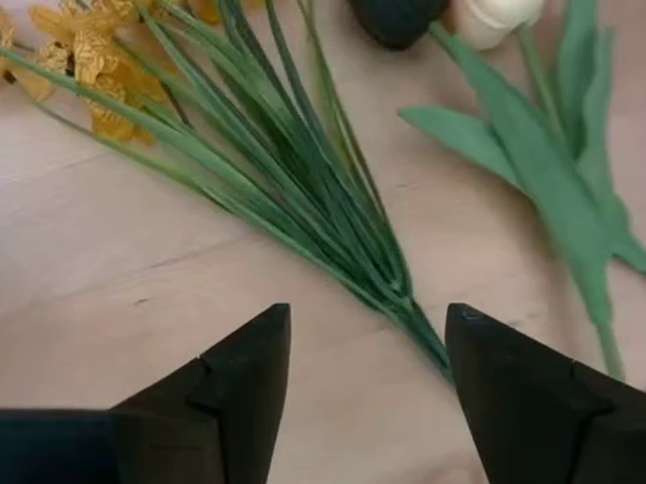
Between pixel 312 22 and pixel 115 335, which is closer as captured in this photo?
pixel 115 335

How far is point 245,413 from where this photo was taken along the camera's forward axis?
6.8cm

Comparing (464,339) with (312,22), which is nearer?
(464,339)

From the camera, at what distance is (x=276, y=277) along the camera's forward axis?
155 mm

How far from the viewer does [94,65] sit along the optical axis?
13.3 cm

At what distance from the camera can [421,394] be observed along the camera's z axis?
15.2cm

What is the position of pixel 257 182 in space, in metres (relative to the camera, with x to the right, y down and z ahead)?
(-0.022, -0.020, 0.148)

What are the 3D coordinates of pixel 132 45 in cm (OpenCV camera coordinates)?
(-6.1, -6.3, 13.9)

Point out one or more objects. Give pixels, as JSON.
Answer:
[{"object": "dark tulip", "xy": [399, 18]}, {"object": "white tulip", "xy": [493, 15]}]

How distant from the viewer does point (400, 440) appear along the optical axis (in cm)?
15.0

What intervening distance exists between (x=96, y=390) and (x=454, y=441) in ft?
0.408

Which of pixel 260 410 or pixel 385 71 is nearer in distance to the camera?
pixel 260 410

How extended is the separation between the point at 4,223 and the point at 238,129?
0.091 m

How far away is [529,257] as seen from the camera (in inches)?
6.36

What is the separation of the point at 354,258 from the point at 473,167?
0.192 feet

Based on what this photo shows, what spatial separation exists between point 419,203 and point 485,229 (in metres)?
0.026

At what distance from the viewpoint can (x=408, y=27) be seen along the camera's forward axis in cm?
15.1

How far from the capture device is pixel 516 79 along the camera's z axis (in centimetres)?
17.1
